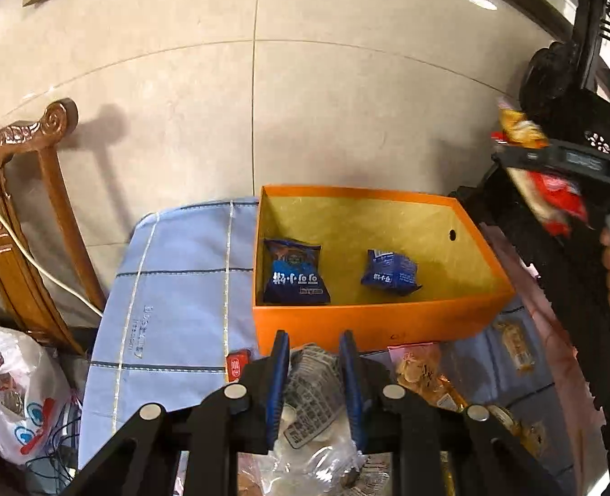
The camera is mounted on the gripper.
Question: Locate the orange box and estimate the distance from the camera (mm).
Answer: [381, 321], 293 millimeters

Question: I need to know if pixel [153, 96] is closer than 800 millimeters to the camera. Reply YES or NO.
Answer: YES

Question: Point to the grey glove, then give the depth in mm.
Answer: Not in view

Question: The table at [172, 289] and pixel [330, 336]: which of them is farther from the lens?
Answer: table at [172, 289]

